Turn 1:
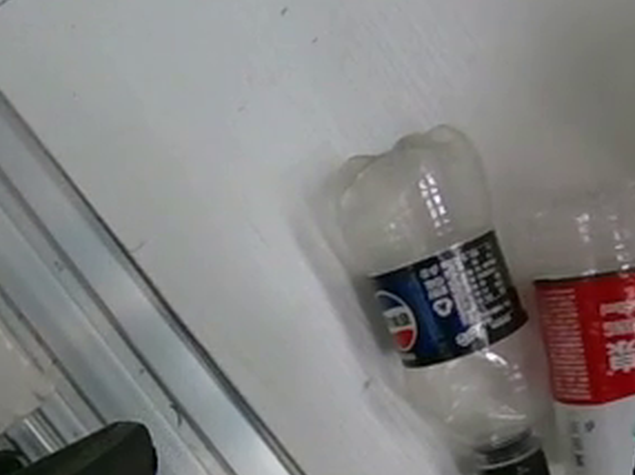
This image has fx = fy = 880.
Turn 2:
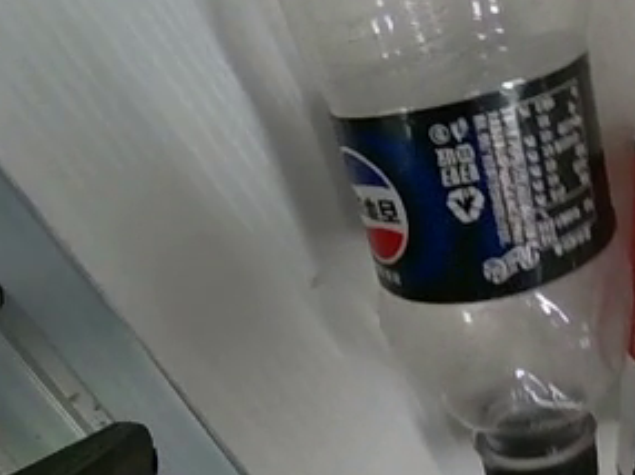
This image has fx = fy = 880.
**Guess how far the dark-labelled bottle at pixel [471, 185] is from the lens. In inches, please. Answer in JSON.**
{"answer_in": 6.7}

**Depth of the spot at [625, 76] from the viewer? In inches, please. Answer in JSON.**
{"answer_in": 8.8}

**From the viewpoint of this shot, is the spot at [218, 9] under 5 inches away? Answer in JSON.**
{"answer": false}

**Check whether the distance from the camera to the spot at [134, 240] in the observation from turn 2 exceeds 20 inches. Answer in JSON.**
{"answer": false}

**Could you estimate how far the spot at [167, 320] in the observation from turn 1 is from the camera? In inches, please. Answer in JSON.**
{"answer_in": 15.0}

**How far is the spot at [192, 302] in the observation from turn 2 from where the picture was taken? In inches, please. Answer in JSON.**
{"answer_in": 9.0}

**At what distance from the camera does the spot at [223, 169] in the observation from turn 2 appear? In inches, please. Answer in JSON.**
{"answer_in": 8.7}

